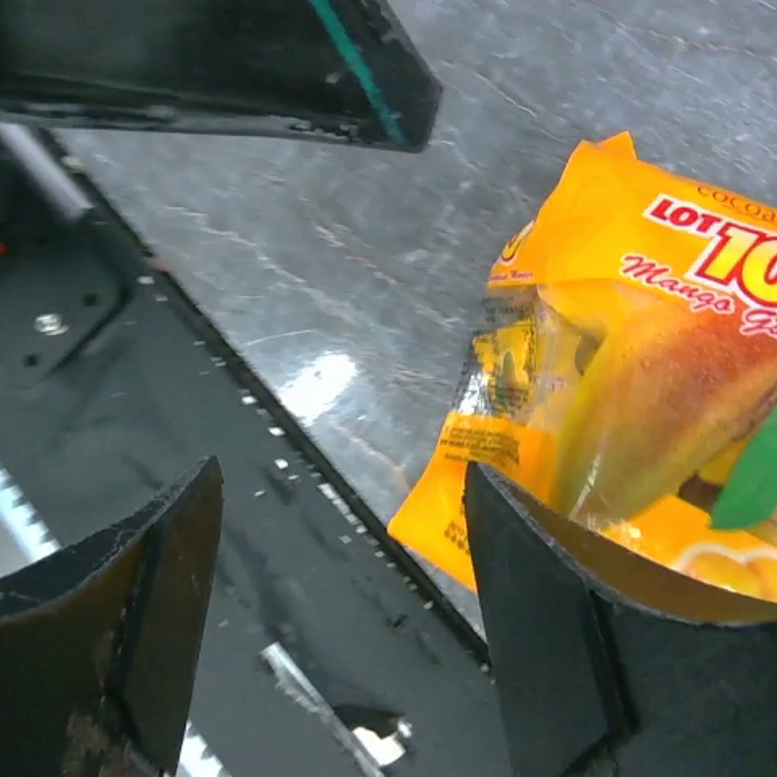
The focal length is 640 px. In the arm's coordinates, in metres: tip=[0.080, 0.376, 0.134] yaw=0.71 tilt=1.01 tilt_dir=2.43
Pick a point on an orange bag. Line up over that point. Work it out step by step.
Orange bag: pixel (666, 379)
Spot straight below the gripper: (410, 475)
Error right in the picture ≈ 0.081 m
Error up in the picture ≈ 0.025 m
Picture right, in the arm's axes = (cos(yaw), sin(yaw)) = (cos(0.71), sin(0.71)) = (0.758, 0.652)
Picture up, in the arm's axes = (-sin(yaw), cos(yaw)) = (-0.652, 0.758)
Move = error right * picture right + error up * picture up = 0.081 * (0.758, 0.652) + 0.025 * (-0.652, 0.758) = (0.045, 0.072) m
Goal = tip + move = (0.080, 0.376) + (0.045, 0.072) = (0.125, 0.448) m
Distance to move = sqrt(0.045^2 + 0.072^2) = 0.085 m
Lined up before the move (within 0.02 m)? 0.085 >= 0.02, so no
